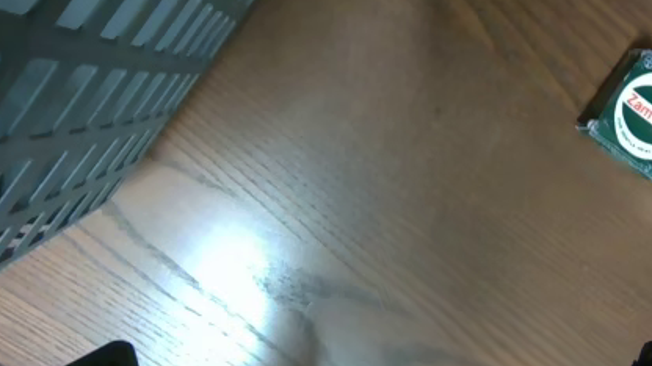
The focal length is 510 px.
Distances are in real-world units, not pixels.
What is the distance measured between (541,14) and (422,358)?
254 mm

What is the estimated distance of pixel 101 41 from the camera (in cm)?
15.9

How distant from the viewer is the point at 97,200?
30.4cm

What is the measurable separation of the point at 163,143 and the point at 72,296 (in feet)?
0.417

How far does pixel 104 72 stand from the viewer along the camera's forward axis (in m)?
0.177

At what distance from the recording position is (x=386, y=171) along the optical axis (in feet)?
1.137

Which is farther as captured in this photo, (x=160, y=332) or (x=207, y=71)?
(x=160, y=332)

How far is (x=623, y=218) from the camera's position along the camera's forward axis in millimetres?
339

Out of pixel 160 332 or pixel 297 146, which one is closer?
pixel 297 146

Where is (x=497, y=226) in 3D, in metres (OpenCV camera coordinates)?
(0.121, 0.030, 0.346)

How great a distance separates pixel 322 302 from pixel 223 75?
16.9cm

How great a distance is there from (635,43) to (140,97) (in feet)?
1.016

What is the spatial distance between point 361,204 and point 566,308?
16.8cm

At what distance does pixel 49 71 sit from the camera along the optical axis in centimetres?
14.4

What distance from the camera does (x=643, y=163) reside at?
1.023ft

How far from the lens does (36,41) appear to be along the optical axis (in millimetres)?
129

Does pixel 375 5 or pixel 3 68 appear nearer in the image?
pixel 3 68

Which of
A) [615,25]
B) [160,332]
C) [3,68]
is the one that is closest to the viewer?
[3,68]

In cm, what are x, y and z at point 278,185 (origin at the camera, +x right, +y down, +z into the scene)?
(-3.1, 0.2, 35.3)

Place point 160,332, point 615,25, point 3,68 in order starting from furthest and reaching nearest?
point 160,332 > point 615,25 > point 3,68

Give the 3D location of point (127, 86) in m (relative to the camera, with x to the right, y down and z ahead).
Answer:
(-0.077, -0.037, 0.208)

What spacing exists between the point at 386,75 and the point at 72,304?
0.883 ft

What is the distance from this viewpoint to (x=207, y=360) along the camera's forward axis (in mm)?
372
